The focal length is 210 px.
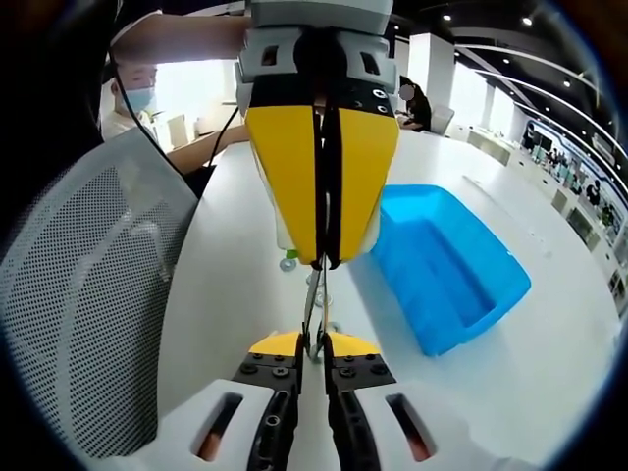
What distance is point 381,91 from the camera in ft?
0.20

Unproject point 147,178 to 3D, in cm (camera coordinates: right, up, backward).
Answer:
(-21.7, 8.1, -19.4)

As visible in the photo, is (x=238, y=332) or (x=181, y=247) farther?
(x=181, y=247)

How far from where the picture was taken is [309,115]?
5.5cm

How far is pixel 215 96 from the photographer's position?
9.701 ft

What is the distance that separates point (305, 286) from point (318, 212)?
4.98 inches

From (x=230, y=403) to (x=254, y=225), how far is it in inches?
8.13

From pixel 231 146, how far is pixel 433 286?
0.55 meters

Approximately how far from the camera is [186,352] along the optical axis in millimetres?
120

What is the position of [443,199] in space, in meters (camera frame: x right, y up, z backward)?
(0.154, 0.050, -0.215)

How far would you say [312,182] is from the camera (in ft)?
0.18

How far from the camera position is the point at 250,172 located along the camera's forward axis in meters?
0.35

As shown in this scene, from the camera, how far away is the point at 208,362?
0.385 feet

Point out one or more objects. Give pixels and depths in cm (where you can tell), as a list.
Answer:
- tabletop (227, 295): 16.3 cm
- washer (287, 263): 19.2 cm
- blue container (446, 259): 19.6 cm
- tweezers (314, 299)

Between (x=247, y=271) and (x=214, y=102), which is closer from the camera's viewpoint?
(x=247, y=271)

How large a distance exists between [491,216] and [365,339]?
0.34 meters

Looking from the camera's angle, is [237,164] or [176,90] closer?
[237,164]

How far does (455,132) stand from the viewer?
2.30 meters
